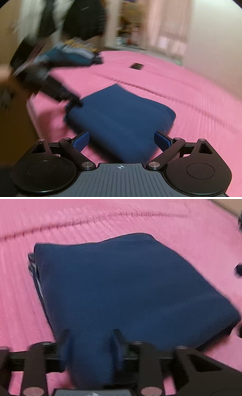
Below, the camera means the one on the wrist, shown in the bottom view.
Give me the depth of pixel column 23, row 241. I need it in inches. 12.2
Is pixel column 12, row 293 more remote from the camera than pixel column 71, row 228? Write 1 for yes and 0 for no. 0
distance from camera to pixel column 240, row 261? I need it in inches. 19.4
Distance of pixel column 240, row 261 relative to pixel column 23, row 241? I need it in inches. 21.7
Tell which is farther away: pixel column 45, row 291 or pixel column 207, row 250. pixel column 207, row 250
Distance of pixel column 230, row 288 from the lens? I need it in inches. 14.2
